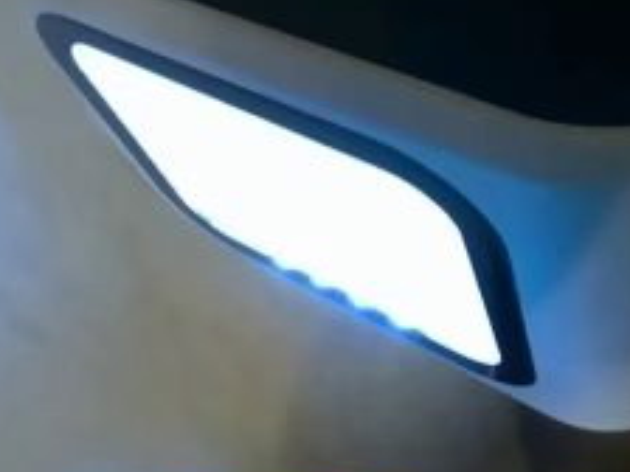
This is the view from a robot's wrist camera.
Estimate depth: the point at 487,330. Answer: ~135 mm.
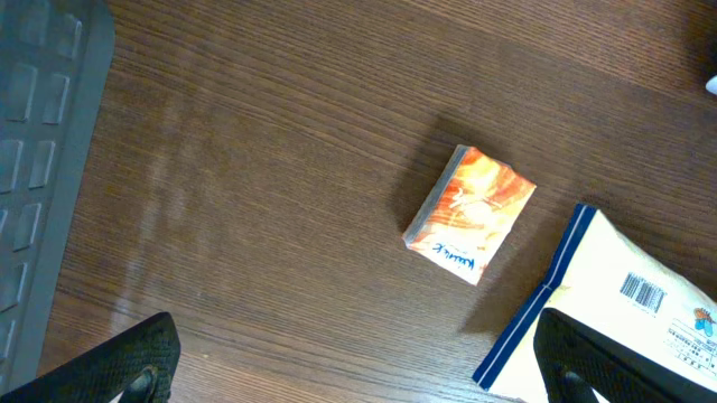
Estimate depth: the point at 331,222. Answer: ~254 mm.
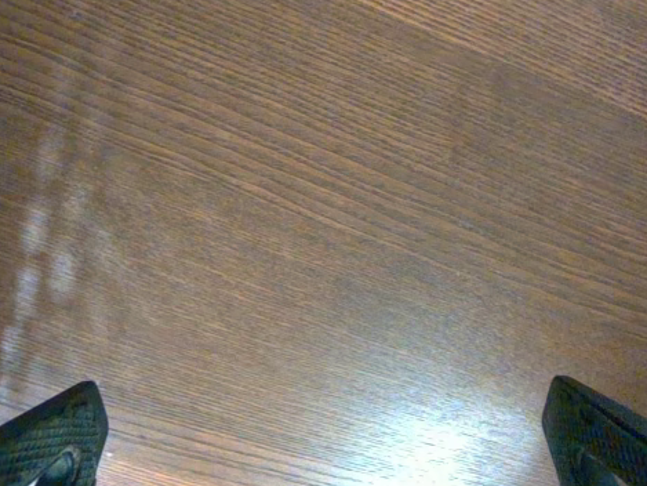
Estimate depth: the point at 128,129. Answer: ~224 mm.
